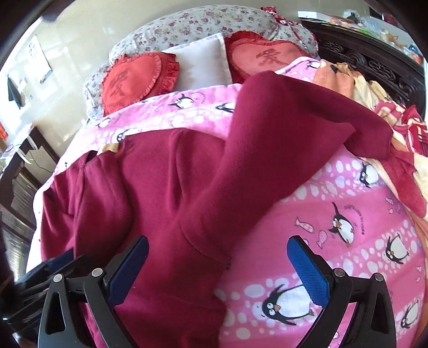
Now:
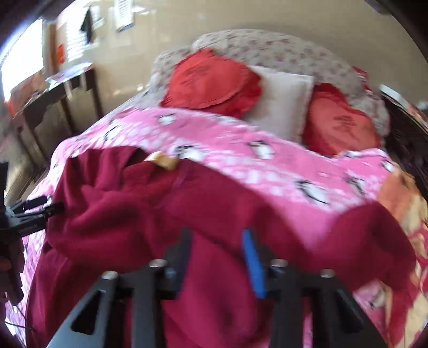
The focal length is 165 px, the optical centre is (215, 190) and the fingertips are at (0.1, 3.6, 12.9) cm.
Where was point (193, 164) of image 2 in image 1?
[129, 137]
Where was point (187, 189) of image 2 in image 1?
[130, 154]
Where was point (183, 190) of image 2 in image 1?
[127, 156]
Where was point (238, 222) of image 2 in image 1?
[171, 152]
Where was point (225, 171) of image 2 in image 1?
[155, 129]
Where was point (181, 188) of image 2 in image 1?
[125, 156]
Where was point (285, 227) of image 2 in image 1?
[212, 138]
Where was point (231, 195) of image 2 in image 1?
[161, 139]
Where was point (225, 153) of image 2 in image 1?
[153, 119]
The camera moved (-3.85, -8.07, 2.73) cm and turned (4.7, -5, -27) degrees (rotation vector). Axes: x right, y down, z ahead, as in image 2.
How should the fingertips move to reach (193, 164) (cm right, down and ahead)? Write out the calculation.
Same point in image 1: (129, 137)
Lens distortion: too large to triangulate
Depth ≈ 22.3 cm
Right of the camera = (x - centre x) × depth / focal length = (193 - 215) × 22.3 / 165 = -3.0 cm
Down from the camera = (y - centre y) × depth / focal length = (164 - 190) × 22.3 / 165 = -3.5 cm
From the fingertips = (right, down, depth) - fingertips = (-3.0, -3.5, 22.3) - (0.1, 3.6, 12.9) = (-3.1, -7.1, 9.4) cm
Would closing now pinch that exact spot? no
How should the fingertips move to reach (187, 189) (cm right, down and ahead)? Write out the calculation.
Same point in image 1: (130, 154)
Lens distortion: too large to triangulate
Depth ≈ 20.2 cm
Right of the camera = (x - centre x) × depth / focal length = (187 - 215) × 20.2 / 165 = -3.4 cm
Down from the camera = (y - centre y) × depth / focal length = (189 - 190) × 20.2 / 165 = -0.1 cm
From the fingertips = (right, down, depth) - fingertips = (-3.4, -0.1, 20.2) - (0.1, 3.6, 12.9) = (-3.5, -3.7, 7.3) cm
Would closing now pinch that exact spot? no
